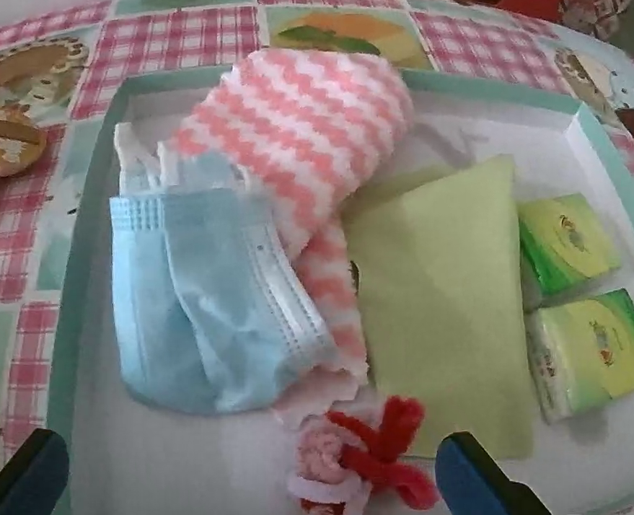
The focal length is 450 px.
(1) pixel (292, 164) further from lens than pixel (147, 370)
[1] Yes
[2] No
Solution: [1] Yes
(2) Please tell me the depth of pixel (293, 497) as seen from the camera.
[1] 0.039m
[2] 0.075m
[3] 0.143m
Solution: [3] 0.143m
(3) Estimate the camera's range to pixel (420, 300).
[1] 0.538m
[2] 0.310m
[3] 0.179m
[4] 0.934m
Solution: [3] 0.179m
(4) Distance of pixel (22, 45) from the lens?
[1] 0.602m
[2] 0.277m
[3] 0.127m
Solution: [2] 0.277m
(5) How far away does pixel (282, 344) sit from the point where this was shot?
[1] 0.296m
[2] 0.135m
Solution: [2] 0.135m
